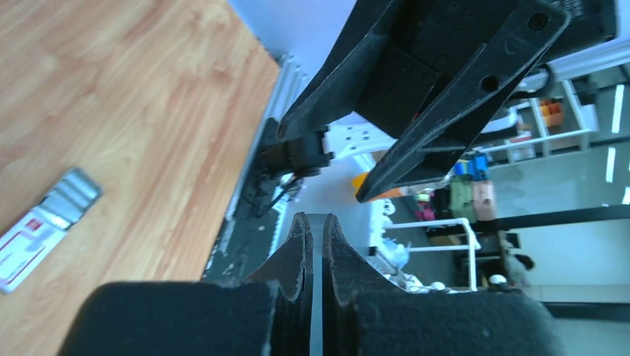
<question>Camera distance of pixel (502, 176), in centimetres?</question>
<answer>381.4 cm</answer>
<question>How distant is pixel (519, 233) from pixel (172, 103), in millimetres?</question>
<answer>4067 mm</answer>
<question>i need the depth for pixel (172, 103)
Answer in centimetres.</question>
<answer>48.6 cm</answer>
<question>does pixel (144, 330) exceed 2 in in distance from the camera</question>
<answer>no</answer>
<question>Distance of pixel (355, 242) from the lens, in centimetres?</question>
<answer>89.5 cm</answer>
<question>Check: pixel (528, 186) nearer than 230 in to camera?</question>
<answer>yes</answer>
